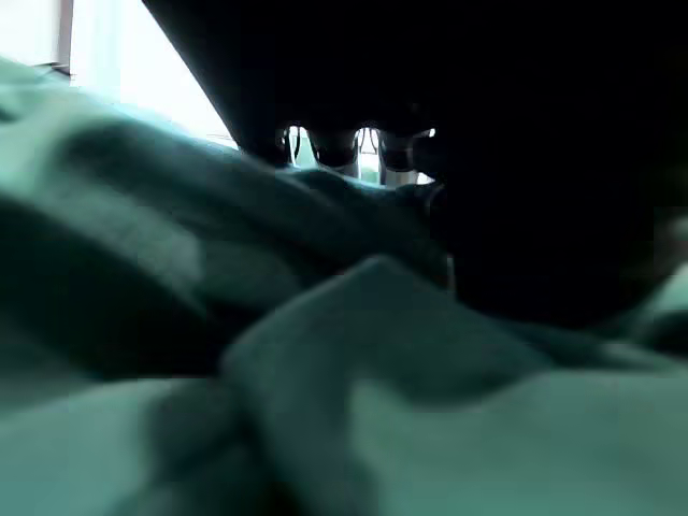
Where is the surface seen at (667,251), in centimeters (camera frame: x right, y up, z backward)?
(6.5, 0.4, -6.7)

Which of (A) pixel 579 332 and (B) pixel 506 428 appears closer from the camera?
(B) pixel 506 428

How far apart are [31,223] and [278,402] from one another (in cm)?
5.8

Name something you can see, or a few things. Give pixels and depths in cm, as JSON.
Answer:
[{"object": "teal green cloth", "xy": [321, 354], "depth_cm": 5.6}]

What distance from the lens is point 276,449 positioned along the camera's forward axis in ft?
0.159

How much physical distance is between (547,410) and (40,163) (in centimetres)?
10.3

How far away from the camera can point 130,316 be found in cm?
6.4

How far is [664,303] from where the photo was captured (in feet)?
0.221

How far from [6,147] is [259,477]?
0.262 feet

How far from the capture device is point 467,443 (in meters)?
0.047

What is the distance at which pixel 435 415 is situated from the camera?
51 millimetres

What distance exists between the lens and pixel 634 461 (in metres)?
0.043

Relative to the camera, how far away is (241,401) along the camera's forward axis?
0.178 feet

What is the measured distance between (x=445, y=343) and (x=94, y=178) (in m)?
0.079

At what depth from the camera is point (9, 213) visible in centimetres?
6.0

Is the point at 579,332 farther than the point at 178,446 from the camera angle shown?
Yes

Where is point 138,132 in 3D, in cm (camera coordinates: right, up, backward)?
(-4.8, 3.0, -7.2)
